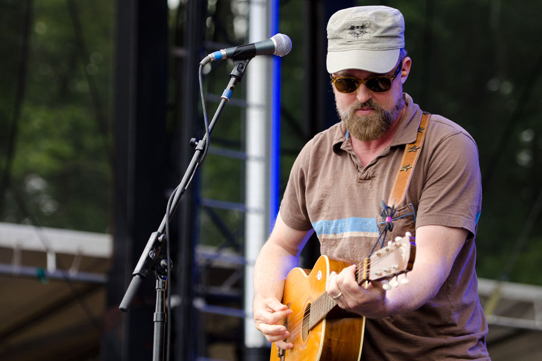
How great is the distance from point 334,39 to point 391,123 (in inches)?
14.1

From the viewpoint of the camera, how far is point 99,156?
34.9 metres

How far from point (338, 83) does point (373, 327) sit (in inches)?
33.2

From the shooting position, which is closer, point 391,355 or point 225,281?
point 391,355

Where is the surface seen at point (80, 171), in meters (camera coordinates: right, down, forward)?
(-5.04, -0.23, 34.69)

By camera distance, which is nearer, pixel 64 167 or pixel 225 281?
pixel 225 281

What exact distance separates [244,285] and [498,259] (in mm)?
16049

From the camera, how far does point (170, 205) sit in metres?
4.49

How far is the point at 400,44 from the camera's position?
14.5ft

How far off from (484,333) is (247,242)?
243 inches

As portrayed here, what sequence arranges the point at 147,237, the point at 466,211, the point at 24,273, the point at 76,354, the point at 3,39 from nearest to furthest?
the point at 466,211 < the point at 147,237 < the point at 24,273 < the point at 76,354 < the point at 3,39

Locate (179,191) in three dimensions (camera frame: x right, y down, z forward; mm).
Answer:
(-310, 38, 4449)

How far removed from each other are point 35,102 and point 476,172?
31.1m

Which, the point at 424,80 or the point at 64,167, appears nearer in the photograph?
the point at 424,80

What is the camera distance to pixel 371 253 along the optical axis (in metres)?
3.97

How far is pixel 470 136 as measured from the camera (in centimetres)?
421

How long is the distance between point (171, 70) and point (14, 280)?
3115mm

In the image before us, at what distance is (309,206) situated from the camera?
4922 millimetres

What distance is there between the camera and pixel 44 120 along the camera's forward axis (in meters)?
33.5

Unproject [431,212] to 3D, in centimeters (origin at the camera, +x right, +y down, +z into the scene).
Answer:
(49, 10, 398)

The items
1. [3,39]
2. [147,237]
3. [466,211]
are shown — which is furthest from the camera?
[3,39]

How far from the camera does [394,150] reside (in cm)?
443

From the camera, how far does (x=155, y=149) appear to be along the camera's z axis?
1188 centimetres
